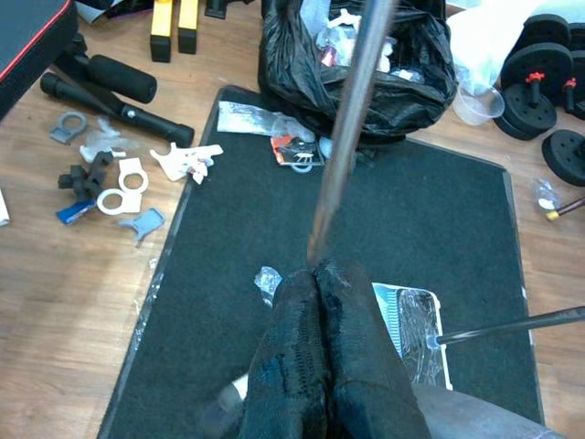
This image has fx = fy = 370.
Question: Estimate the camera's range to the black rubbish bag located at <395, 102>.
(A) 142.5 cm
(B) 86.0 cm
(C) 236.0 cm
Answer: B

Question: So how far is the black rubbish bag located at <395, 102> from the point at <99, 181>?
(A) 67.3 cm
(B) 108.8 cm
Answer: A

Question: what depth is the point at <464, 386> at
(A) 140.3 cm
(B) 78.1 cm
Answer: B

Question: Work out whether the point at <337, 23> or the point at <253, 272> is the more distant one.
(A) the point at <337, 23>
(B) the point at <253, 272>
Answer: A

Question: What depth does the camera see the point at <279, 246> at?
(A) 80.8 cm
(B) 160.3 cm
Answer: A

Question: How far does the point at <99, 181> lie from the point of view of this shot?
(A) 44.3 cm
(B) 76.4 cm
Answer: B

